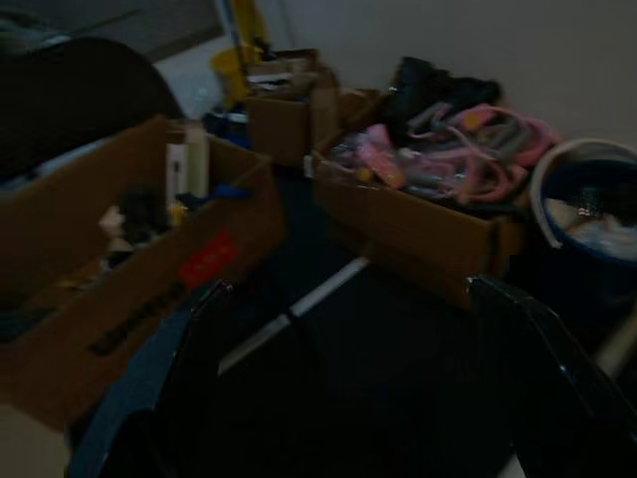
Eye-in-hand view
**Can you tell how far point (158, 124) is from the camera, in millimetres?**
845 mm

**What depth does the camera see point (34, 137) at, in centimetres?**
77.4 cm

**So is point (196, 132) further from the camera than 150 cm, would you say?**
Nope

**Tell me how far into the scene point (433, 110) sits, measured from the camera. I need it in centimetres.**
107.9 cm

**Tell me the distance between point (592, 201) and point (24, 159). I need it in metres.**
1.205 m

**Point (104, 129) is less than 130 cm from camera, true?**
Yep

